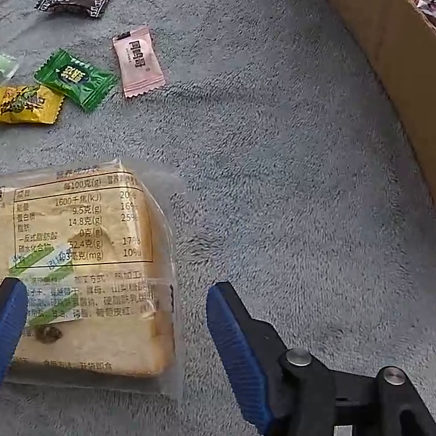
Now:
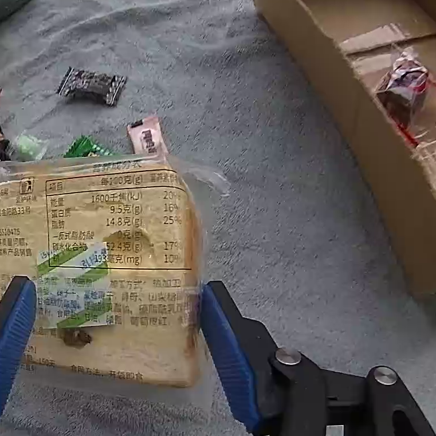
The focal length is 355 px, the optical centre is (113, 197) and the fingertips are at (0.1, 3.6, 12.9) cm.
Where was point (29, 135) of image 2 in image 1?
[2, 53]
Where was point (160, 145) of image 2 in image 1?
[149, 56]
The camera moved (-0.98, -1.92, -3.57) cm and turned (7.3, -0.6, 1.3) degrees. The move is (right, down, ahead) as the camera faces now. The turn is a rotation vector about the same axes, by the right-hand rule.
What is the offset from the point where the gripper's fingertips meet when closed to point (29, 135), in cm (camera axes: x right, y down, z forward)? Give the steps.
In image 1: (2, 53)
Lens distortion: too large to triangulate
Depth ≈ 26.9 cm
Right of the camera ≈ -6.6 cm
Down from the camera ≈ -4.8 cm
Offset = (right, down, depth) − fingertips = (-6.6, -4.8, 26.9) − (0.1, 3.6, 12.9) = (-6.7, -8.4, 14.0) cm
Between the fingers? no
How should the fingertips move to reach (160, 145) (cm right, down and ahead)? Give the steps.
In image 1: (149, 56)
Lens distortion: too large to triangulate
Depth ≈ 21.9 cm
Right of the camera = (x − centre x) × depth / focal length = (160 − 113) × 21.9 / 355 = 2.9 cm
Down from the camera = (y − centre y) × depth / focal length = (145 − 197) × 21.9 / 355 = -3.2 cm
Offset = (right, down, depth) − fingertips = (2.9, -3.2, 21.9) − (0.1, 3.6, 12.9) = (2.8, -6.8, 9.0) cm
Between the fingers? no
